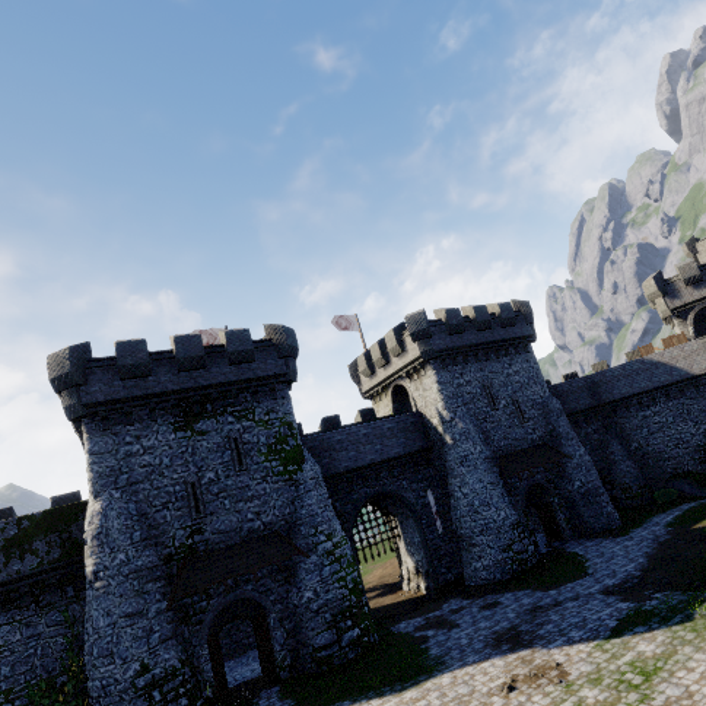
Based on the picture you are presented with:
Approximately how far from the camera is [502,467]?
29661 mm

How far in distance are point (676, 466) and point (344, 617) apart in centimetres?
2799

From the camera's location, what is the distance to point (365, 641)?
2260 cm

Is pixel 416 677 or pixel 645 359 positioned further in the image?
pixel 645 359

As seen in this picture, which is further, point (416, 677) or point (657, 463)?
point (657, 463)

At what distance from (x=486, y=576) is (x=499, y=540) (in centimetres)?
221

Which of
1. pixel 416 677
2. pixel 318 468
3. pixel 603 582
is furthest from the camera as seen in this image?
pixel 318 468

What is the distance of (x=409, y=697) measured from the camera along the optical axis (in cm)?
1585

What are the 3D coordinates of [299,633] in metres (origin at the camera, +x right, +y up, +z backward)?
(-2.45, -13.30, -22.54)

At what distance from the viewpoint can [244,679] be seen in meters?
24.1

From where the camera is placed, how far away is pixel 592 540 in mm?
28700

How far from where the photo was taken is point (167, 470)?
22.9 metres

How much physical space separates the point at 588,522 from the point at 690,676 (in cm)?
2020

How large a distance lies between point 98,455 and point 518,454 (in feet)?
80.3

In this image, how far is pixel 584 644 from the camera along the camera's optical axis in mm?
15390

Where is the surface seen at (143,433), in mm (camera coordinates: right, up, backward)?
(-9898, -3838, -23067)

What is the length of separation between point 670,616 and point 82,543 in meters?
24.6

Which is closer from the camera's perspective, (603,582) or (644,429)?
(603,582)

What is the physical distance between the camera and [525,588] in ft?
78.5

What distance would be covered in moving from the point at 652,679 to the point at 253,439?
18.9 metres

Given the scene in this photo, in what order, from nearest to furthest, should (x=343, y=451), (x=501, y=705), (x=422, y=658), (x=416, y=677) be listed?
(x=501, y=705) < (x=416, y=677) < (x=422, y=658) < (x=343, y=451)

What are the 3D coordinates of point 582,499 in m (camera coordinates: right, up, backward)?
(15.85, -10.05, -31.19)

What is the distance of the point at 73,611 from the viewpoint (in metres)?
22.3
